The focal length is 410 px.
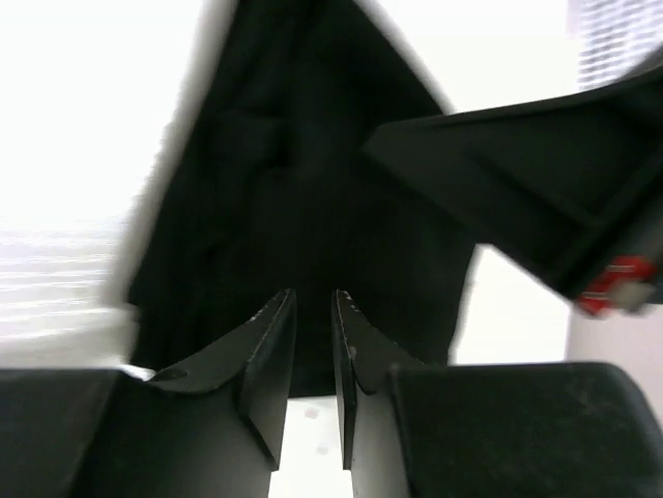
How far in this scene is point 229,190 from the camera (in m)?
0.16

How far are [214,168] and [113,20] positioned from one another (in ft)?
0.18

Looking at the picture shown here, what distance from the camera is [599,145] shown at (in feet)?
0.43

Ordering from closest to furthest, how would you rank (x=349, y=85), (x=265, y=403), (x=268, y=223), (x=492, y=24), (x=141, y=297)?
1. (x=265, y=403)
2. (x=141, y=297)
3. (x=268, y=223)
4. (x=349, y=85)
5. (x=492, y=24)

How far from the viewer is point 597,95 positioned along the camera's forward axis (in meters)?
0.13

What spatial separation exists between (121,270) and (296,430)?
12.1cm

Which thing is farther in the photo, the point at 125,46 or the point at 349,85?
the point at 349,85

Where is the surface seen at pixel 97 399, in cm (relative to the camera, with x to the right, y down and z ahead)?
(-2.0, 1.3, 3.6)

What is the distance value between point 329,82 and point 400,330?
0.15m

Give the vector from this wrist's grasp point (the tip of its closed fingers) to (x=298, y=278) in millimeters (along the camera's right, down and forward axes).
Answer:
(-7, -6, 39)

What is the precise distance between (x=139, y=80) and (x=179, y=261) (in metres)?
0.06

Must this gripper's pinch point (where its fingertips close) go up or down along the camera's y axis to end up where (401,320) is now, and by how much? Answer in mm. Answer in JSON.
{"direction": "down", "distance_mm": 24}

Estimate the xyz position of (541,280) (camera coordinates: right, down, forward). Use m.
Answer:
(0.074, 0.009, 0.137)

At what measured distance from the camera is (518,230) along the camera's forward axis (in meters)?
0.14

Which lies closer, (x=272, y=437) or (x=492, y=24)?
(x=272, y=437)

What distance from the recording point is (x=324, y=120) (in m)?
0.19

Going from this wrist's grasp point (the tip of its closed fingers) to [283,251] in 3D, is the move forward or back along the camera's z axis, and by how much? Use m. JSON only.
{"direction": "forward", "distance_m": 0.031}

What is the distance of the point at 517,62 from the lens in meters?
0.35

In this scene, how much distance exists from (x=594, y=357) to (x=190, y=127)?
727 millimetres

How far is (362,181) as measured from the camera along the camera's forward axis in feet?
0.69

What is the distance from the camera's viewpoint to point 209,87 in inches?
5.78

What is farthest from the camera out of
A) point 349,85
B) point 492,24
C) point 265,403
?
point 492,24

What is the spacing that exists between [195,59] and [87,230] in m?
0.07

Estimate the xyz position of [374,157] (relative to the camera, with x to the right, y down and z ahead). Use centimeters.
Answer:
(1.8, -3.5, 14.5)

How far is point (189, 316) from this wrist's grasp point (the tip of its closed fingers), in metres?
0.05

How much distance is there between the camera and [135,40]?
0.418 feet

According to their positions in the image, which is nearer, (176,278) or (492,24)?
(176,278)
